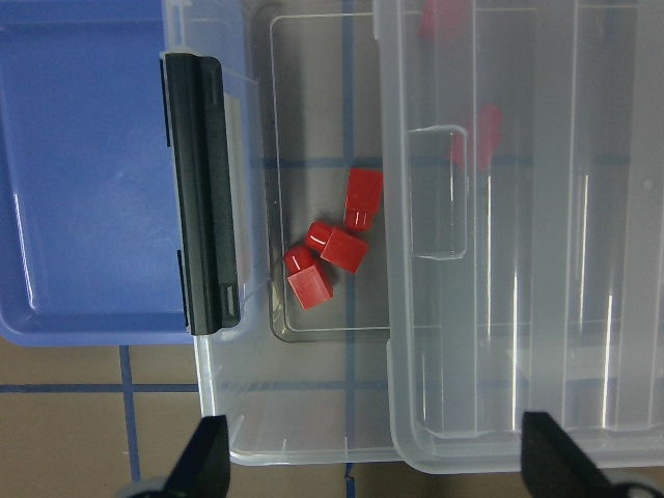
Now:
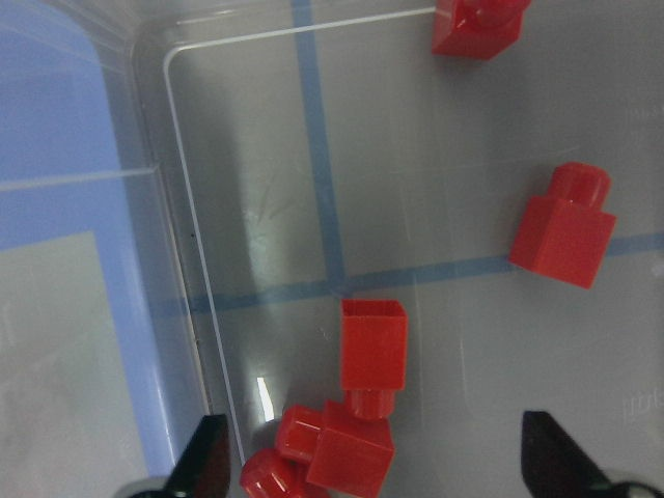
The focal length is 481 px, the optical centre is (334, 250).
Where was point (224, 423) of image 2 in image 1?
on the gripper
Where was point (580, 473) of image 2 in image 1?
on the gripper
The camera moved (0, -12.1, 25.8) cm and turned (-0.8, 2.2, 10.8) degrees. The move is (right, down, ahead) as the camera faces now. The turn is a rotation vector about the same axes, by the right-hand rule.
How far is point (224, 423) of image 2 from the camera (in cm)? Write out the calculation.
In image 1: it moves with the camera, so can't triangulate
Depth by eye ≈ 14.3 cm
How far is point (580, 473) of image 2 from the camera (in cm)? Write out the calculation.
In image 1: it moves with the camera, so can't triangulate
Depth by eye ≈ 11.1 cm
